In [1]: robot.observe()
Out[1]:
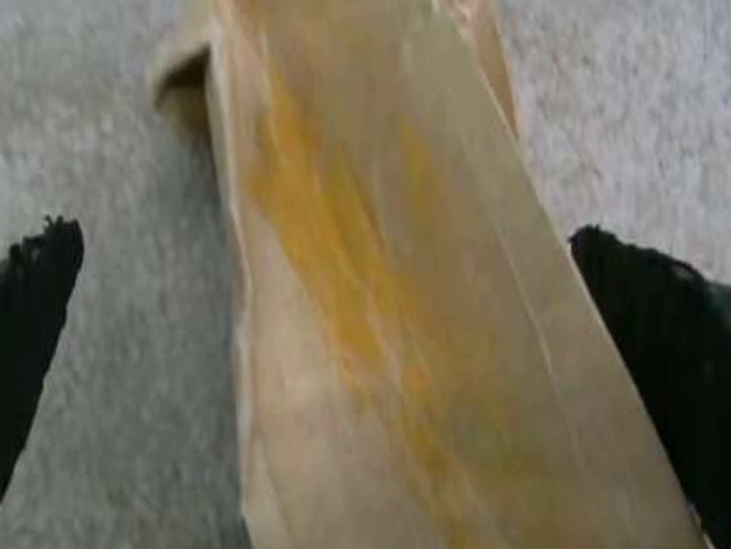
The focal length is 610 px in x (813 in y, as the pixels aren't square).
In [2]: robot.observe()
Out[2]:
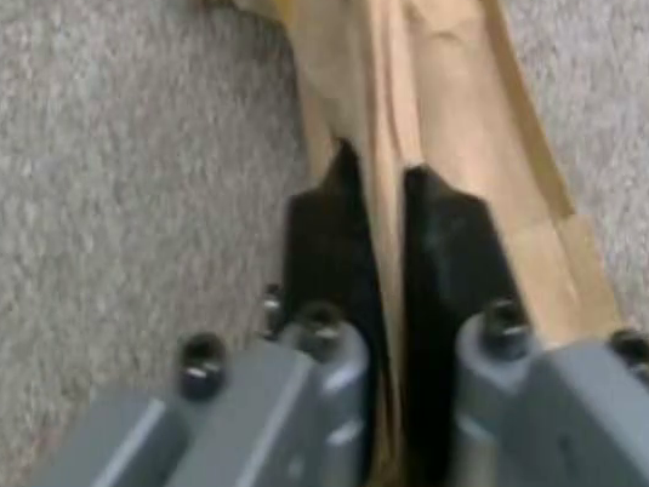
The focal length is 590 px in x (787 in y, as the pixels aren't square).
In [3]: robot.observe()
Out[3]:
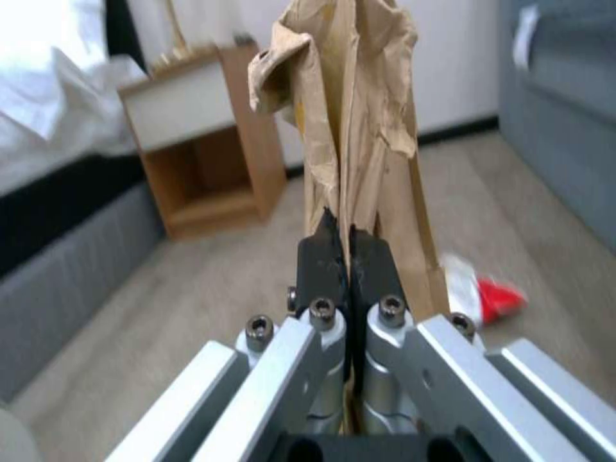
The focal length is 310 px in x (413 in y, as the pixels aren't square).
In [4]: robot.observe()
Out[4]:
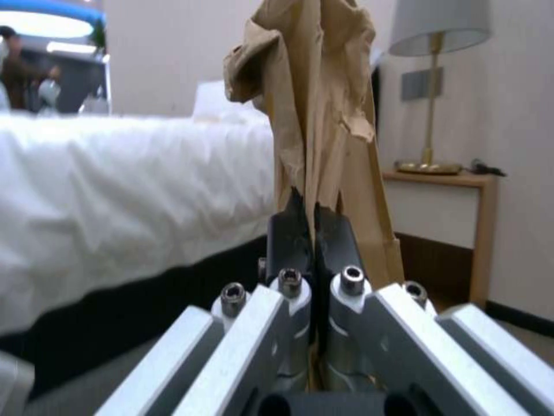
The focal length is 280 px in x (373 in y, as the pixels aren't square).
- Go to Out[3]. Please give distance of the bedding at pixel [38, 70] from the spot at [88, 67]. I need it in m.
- roughly 0.285m
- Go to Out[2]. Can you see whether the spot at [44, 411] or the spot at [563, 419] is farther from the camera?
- the spot at [44, 411]
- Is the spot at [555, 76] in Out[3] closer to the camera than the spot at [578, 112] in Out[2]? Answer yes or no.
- no
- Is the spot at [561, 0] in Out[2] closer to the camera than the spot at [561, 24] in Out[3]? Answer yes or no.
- yes
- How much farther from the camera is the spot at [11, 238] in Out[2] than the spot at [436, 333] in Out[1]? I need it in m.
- 0.022m
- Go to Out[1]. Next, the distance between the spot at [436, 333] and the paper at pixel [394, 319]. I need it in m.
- roughly 0.008m
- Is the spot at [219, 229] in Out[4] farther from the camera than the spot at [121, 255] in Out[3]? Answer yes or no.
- no
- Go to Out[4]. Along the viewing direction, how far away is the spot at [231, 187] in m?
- roughly 0.693m
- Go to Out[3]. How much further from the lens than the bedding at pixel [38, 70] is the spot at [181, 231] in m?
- roughly 0.394m
